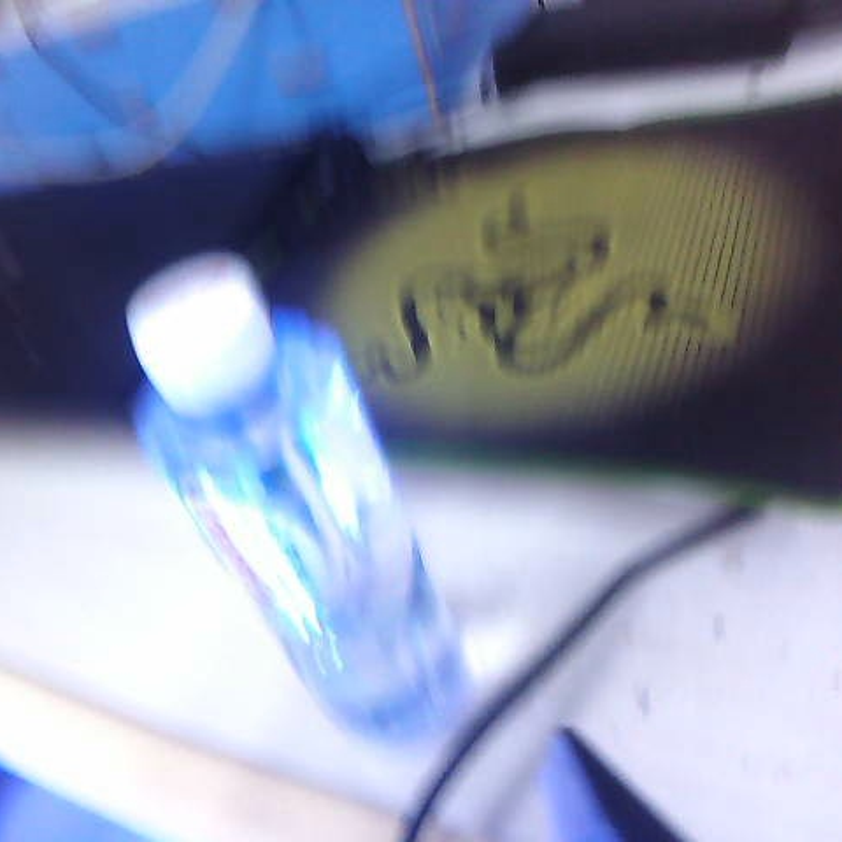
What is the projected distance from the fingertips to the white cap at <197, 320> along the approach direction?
Approx. 10.0 cm.

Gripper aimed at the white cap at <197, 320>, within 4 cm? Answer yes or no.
yes

